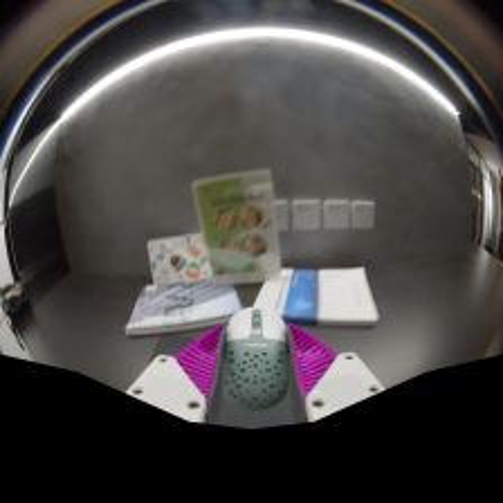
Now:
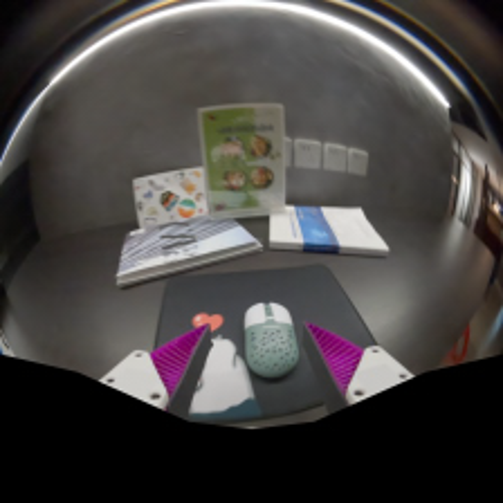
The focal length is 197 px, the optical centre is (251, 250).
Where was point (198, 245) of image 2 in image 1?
[193, 310]
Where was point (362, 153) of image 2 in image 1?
[367, 204]
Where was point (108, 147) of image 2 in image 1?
[125, 208]
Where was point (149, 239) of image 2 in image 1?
[158, 297]
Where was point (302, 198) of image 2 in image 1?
[303, 260]
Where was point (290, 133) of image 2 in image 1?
[286, 195]
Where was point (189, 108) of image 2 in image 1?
[189, 177]
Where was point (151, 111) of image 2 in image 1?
[157, 178]
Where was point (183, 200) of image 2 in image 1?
[190, 263]
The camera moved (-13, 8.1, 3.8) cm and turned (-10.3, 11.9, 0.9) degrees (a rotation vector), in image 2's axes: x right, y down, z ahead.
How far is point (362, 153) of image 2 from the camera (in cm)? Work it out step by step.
Same point in image 1: (367, 204)
Lens distortion: too large to triangulate
Depth by eye ≈ 55.2 cm
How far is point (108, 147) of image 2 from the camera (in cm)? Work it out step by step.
Same point in image 1: (125, 208)
Lens distortion: too large to triangulate
Depth by eye ≈ 41.6 cm
